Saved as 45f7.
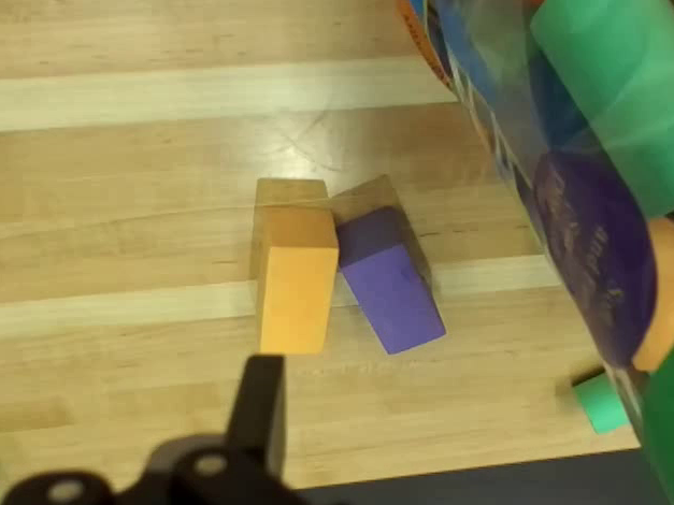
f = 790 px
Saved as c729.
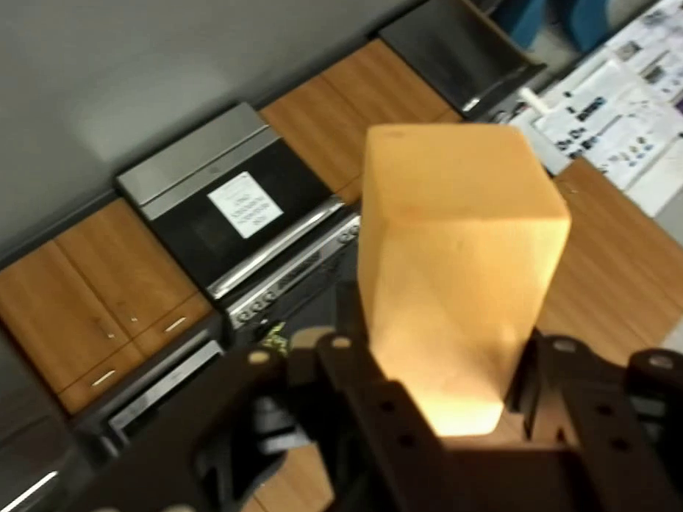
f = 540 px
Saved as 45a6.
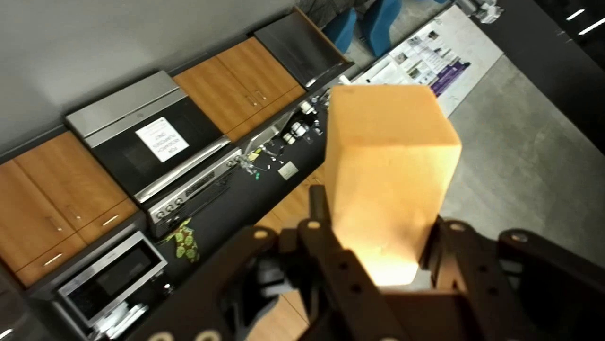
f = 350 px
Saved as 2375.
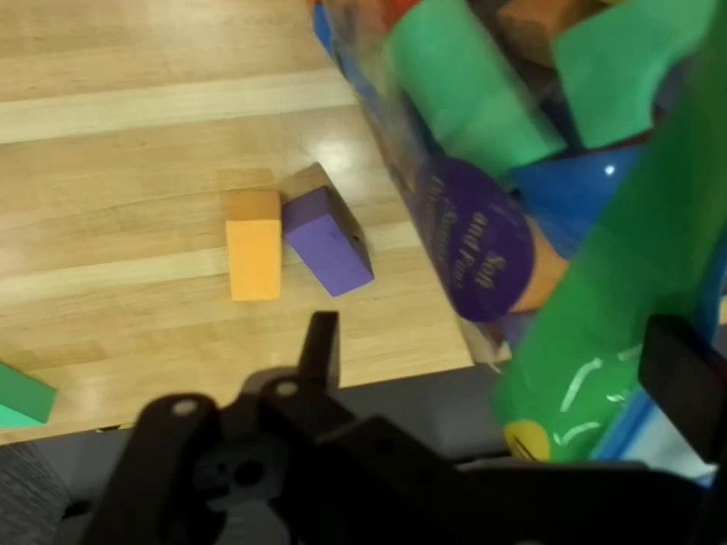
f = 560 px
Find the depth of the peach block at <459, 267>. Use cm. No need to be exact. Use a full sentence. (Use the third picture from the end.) In camera coordinates, the peach block at <459, 267> has a depth of 12 cm.
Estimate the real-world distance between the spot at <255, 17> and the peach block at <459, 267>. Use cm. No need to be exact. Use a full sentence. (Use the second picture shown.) The actual distance between the spot at <255, 17> and the peach block at <459, 267> is close to 240 cm.
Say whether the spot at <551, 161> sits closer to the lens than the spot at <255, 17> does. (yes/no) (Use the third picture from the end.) no
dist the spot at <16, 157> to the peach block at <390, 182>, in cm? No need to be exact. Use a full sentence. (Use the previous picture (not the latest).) The distance separating the spot at <16, 157> and the peach block at <390, 182> is roughly 266 cm.
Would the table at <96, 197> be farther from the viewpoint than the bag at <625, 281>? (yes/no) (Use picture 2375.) yes
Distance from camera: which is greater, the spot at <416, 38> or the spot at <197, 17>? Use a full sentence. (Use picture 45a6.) Ranking the spot at <416, 38> and the spot at <197, 17> by depth, the farther comes out as the spot at <416, 38>.
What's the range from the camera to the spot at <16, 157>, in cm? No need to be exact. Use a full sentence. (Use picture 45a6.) The estimated depth of the spot at <16, 157> from the camera is 211 cm.
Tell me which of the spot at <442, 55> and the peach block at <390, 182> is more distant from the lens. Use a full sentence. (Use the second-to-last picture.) Checking the spot at <442, 55> against the peach block at <390, 182>, the farther from the camera turns out to be the spot at <442, 55>.
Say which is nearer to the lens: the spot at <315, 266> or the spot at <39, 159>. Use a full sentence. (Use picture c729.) Between the spot at <39, 159> and the spot at <315, 266>, the nearer to the camera turns out to be the spot at <39, 159>.
